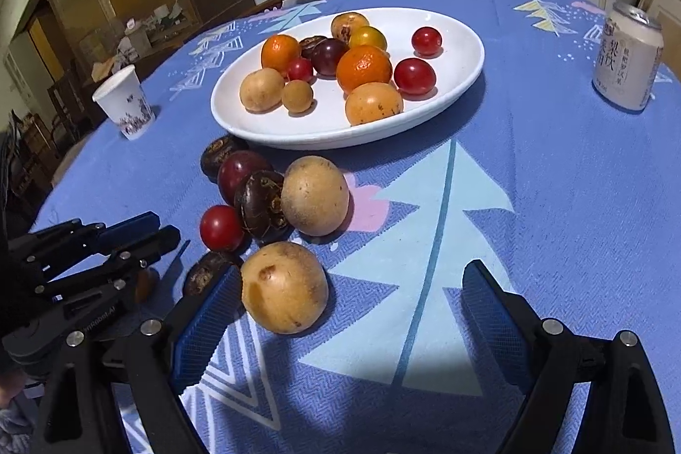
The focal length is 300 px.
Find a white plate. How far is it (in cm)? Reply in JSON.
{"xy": [396, 29], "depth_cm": 32.0}
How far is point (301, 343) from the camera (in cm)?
13.5
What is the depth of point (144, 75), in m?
1.049
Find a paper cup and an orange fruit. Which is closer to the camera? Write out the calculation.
Paper cup: pixel (120, 95), depth ≈ 28.4 cm
Orange fruit: pixel (364, 64), depth ≈ 21.8 cm
Compare the depths: 21.8 < 28.4
Answer: orange fruit
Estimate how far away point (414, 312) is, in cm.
13.5
